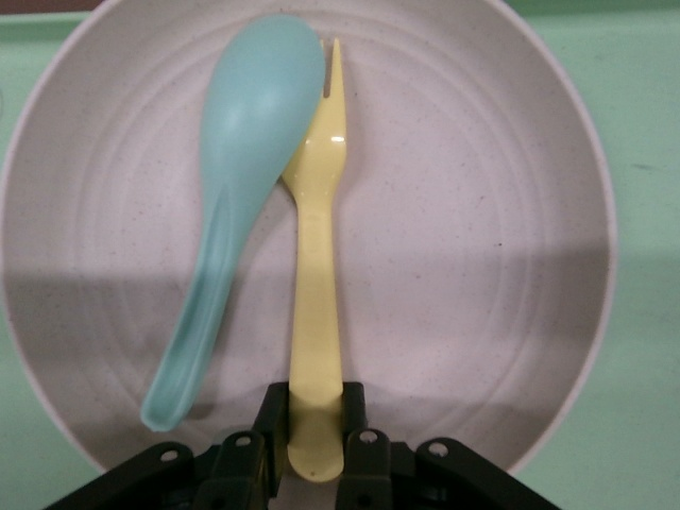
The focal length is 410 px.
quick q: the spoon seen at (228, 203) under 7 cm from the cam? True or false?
False
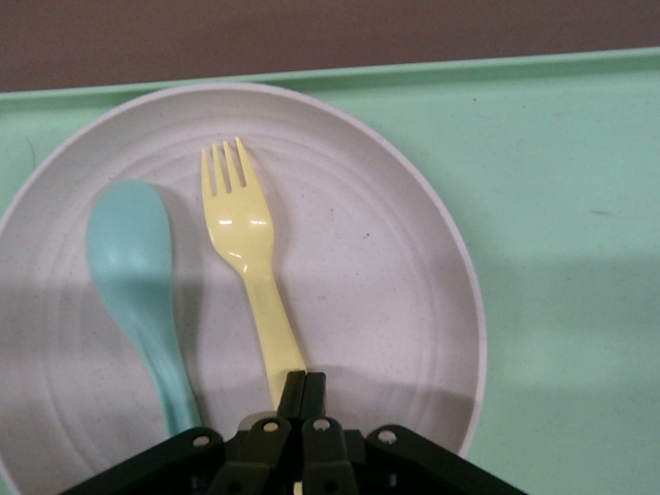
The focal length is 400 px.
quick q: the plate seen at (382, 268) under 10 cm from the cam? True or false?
False
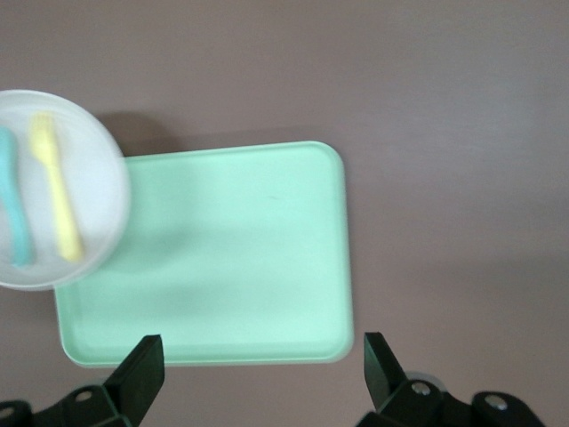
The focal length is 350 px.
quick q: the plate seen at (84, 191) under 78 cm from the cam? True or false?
True
